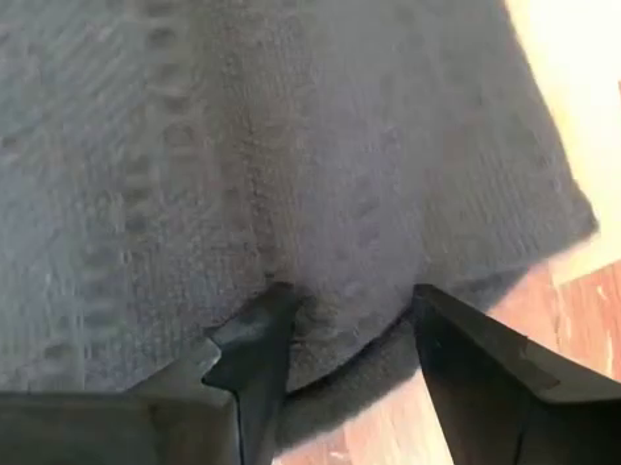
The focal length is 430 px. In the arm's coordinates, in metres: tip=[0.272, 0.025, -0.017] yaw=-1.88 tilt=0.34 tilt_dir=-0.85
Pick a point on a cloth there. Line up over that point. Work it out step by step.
Cloth there: pixel (344, 328)
Spot straight below the gripper: (356, 310)
Error right in the picture ~ -0.004 m
Error up in the picture ~ -0.002 m
Picture right, in the arm's axes = (cos(yaw), sin(yaw)) = (cos(-1.88), sin(-1.88)) = (-0.304, -0.953)
Picture up, in the arm's axes = (-sin(yaw), cos(yaw)) = (0.953, -0.304)
Move = error right * picture right + error up * picture up = -0.004 * (-0.304, -0.953) + (-0.002) * (0.953, -0.304) = (-0.001, 0.004) m
Target = tip + move = (0.272, 0.025) + (-0.001, 0.004) = (0.271, 0.029) m
Distance to move = sqrt((-0.001)**2 + 0.004**2) = 0.004 m
Lined up already (within 0.02 m)? 0.004 < 0.02, so yes
